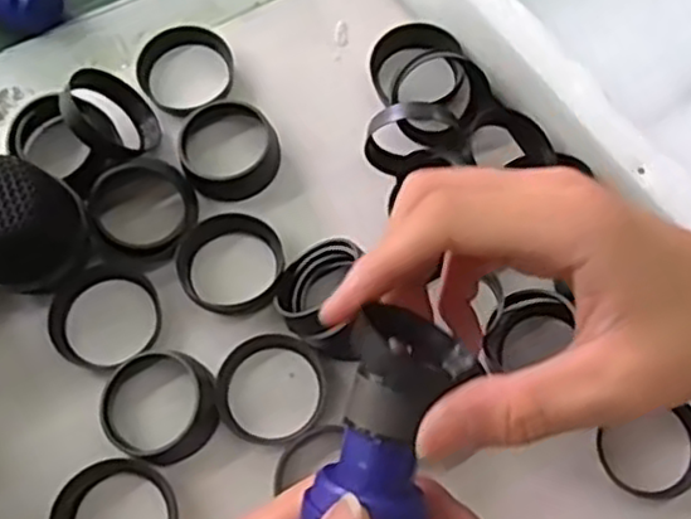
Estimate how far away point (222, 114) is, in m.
0.358
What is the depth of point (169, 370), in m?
0.315
